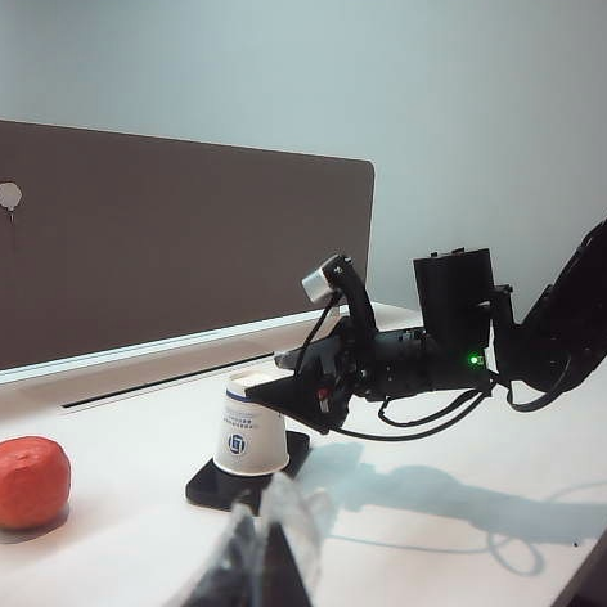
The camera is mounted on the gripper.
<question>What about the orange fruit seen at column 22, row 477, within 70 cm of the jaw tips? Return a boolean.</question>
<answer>True</answer>
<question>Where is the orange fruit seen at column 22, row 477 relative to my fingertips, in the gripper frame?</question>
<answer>Left: 21.5 cm / down: 25.5 cm / forward: 25.8 cm</answer>
